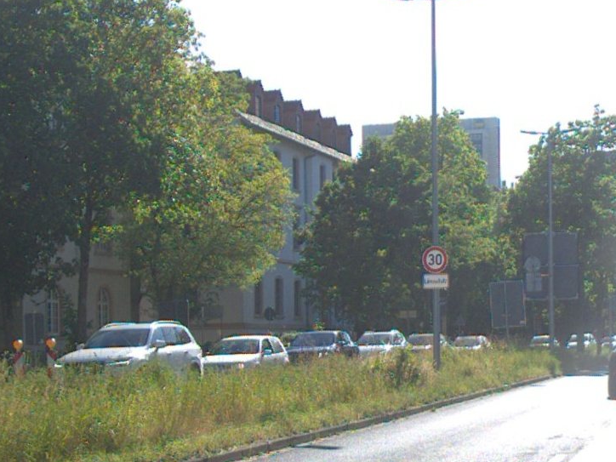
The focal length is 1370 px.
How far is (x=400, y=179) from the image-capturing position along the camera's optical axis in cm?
7756

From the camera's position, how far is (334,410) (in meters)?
21.0

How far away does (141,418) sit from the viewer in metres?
14.6

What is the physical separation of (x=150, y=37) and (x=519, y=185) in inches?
780

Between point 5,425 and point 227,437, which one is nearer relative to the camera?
point 5,425

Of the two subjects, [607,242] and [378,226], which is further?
[378,226]

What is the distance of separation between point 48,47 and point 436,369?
20.9m

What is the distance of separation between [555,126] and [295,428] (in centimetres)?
4962

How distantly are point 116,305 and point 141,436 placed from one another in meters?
52.8

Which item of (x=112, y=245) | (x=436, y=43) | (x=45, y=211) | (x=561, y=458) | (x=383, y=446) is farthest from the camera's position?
(x=112, y=245)

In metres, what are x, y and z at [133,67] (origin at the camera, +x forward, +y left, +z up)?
(51.98, 6.36, 5.67)

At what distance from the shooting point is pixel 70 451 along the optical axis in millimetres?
13211

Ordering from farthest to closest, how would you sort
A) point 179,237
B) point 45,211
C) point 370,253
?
point 370,253, point 179,237, point 45,211

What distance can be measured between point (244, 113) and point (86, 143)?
33.8 meters

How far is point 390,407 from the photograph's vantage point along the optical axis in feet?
78.7

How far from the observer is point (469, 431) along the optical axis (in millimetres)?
20486

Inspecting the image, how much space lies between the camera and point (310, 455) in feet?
55.0

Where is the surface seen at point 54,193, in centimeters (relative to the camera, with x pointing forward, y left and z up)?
(4326, 767, 106)

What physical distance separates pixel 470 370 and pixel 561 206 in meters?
31.5

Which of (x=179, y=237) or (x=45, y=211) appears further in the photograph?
(x=179, y=237)

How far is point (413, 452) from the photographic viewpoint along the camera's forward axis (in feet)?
55.9

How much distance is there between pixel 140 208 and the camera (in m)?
55.8

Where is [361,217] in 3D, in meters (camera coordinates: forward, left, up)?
(77.11, -2.99, 0.72)
